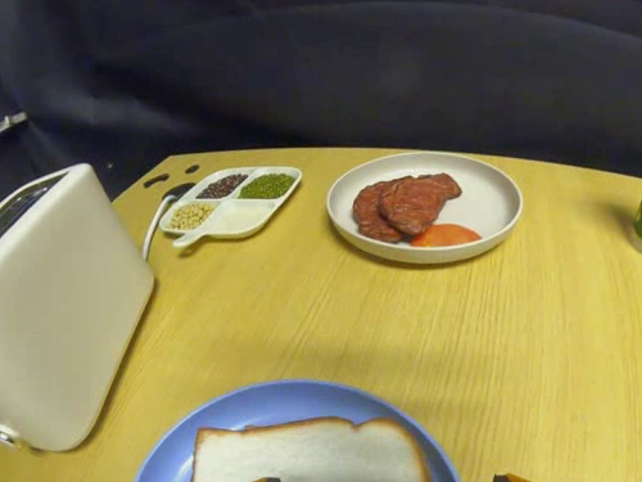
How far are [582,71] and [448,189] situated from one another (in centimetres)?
29.6

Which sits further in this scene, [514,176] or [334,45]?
[334,45]

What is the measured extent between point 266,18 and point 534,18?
38.3 centimetres

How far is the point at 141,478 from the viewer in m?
0.20

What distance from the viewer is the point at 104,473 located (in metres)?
0.24

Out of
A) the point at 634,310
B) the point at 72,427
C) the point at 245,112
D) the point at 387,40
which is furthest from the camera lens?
the point at 245,112

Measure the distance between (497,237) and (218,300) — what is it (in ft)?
0.89

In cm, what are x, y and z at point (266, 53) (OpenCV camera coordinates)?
(-9.8, -34.7, 61.0)

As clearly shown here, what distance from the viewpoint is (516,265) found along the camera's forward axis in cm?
36.1

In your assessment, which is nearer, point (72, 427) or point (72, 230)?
point (72, 427)

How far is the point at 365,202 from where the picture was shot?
0.46 meters

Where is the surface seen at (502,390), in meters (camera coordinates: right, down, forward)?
(0.123, 0.114, 0.250)

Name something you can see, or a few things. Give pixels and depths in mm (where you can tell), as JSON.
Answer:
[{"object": "blue plate", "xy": [162, 471], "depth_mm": 216}, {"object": "toaster", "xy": [26, 310]}, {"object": "divided dish", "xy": [231, 201], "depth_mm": 519}, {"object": "table", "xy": [610, 381], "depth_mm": 233}]

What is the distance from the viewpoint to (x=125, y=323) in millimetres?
343

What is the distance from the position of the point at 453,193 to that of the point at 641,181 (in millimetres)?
305

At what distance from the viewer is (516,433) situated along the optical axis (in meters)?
0.22

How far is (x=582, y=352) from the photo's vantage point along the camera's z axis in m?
0.26

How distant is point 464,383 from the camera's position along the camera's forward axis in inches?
10.30
